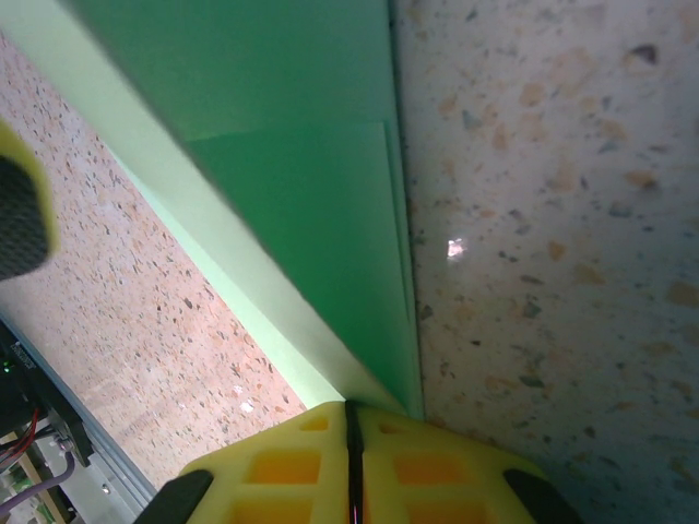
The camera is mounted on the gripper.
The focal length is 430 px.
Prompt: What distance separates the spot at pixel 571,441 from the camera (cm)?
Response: 6 centimetres

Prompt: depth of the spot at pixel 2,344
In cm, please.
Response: 40 centimetres

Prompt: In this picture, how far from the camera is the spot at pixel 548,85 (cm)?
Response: 5 centimetres

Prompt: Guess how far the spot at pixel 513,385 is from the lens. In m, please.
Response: 0.06 metres

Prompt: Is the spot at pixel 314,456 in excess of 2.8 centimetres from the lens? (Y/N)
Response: Y

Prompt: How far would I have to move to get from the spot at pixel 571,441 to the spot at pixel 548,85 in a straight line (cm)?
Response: 5 centimetres

